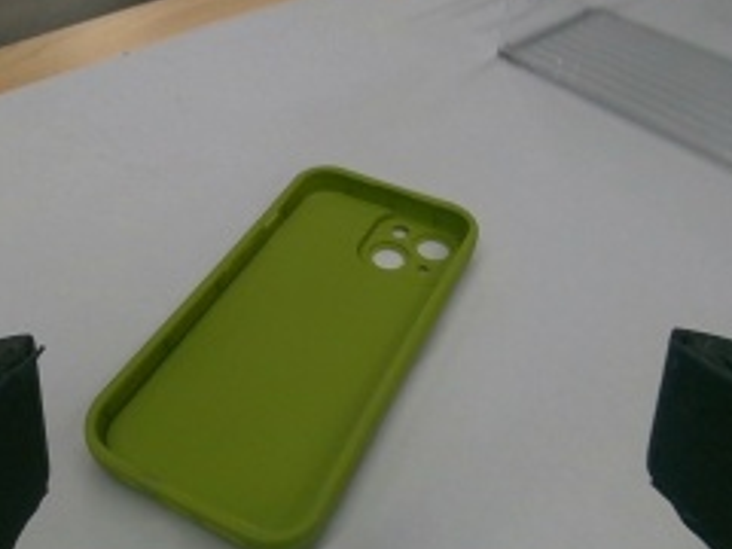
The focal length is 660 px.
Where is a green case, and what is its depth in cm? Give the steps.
Location: (236, 419)
Opposite edges: (193, 293), (390, 399)
Span in pixels = √((390 − 193)² + (399 − 293)²) = 224 px
Real span ≈ 7.6 cm
Distance = focal length × real span ÷ span in pixels = 660 × 7.6 ÷ 224 = 22.4 cm
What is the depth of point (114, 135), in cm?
31.2
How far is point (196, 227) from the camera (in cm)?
26.7
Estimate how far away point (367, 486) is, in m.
0.190
